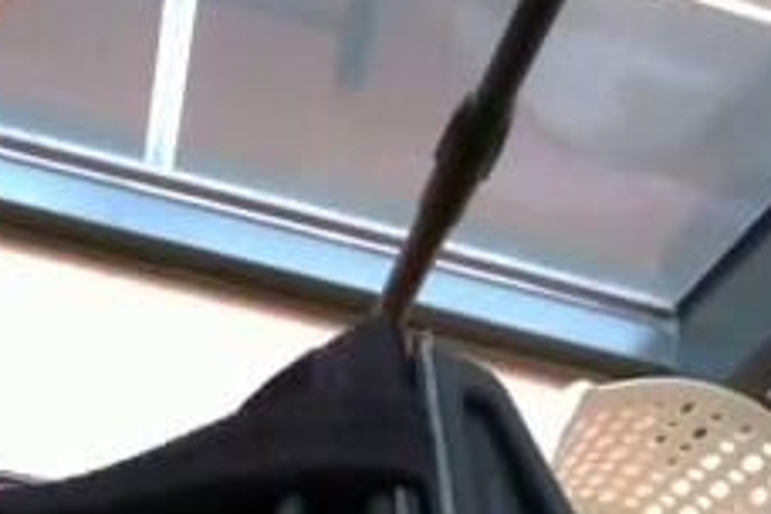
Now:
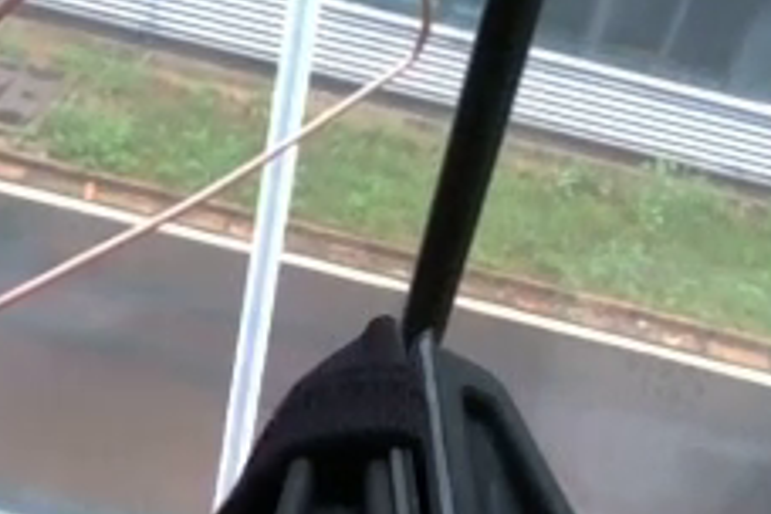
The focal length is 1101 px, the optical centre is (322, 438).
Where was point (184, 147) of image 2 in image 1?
out of view
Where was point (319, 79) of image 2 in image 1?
out of view
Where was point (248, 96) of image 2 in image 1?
out of view
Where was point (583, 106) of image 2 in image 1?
out of view
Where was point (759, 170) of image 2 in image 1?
out of view
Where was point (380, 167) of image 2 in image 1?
out of view
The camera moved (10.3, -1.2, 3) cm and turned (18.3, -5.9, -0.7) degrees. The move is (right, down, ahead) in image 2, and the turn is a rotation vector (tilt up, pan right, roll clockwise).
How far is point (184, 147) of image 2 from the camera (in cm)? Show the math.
In image 1: out of view, so can't triangulate
Depth ≈ 64.1 cm
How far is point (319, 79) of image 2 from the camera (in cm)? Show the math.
In image 1: out of view, so can't triangulate
Depth ≈ 60.2 cm
